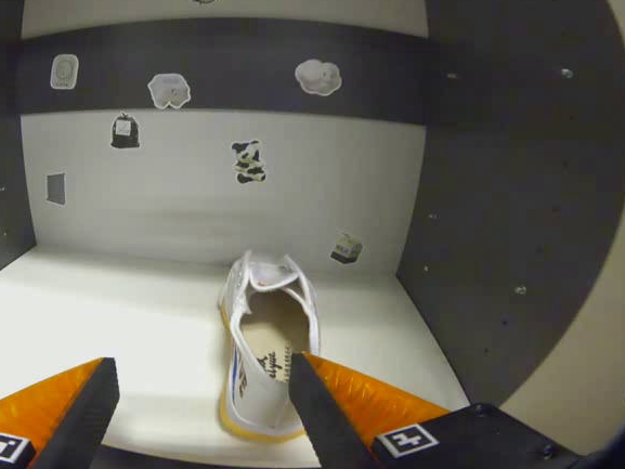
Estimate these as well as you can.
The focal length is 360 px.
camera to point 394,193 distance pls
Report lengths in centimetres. 39.4 centimetres
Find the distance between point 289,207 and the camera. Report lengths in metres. 0.385 metres
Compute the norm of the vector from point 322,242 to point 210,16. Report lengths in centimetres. 31.0 centimetres
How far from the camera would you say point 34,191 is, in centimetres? 32.5 centimetres
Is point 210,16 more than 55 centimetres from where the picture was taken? nope
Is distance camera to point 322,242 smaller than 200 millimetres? nope
